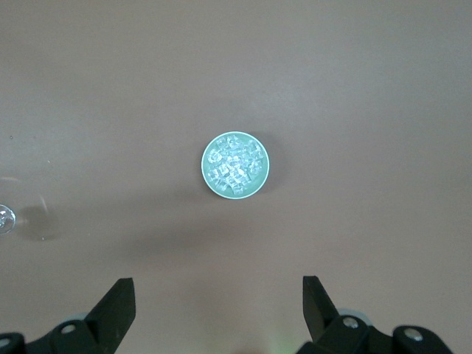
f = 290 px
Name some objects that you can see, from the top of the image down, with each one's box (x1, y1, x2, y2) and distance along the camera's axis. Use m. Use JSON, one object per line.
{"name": "light green bowl", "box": [201, 131, 270, 199], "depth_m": 0.568}
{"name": "clear glass", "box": [0, 204, 16, 234], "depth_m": 0.644}

